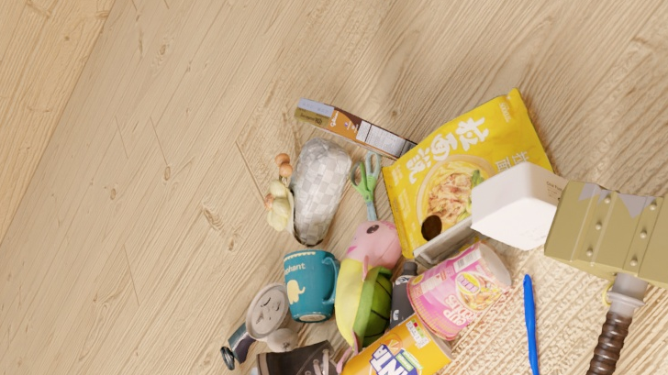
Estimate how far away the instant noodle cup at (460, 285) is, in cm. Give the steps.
Opposite edges: (420, 319), (502, 261)
True span ~ 12.8 cm
Apparent span = sqrt((502 - 420)**2 + (319 - 261)**2) = 100 px
Focal length ~ 840 px
Distance from the camera = focal length * true span / apparent span = 840 * 12.8 / 100 = 107.5 cm
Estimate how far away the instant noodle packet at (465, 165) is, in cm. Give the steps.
Opposite edges: (396, 230), (534, 127)
True span ~ 23.0 cm
Apparent span = sqrt((534 - 396)**2 + (230 - 127)**2) = 172 px
Distance from the camera = focal length * true span / apparent span = 840 * 23.0 / 172 = 112.3 cm
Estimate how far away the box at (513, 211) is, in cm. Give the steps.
Opposite edges: (472, 190), (553, 221)
True span ~ 10.3 cm
Apparent span = sqrt((553 - 472)**2 + (221 - 190)**2) = 87 px
Distance from the camera = focal length * true span / apparent span = 840 * 10.3 / 87 = 99.4 cm
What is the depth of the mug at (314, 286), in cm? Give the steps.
Opposite edges: (311, 249), (311, 323)
True span ~ 11.8 cm
Apparent span = 323 - 249 = 74 px
Distance from the camera = focal length * true span / apparent span = 840 * 11.8 / 74 = 133.9 cm
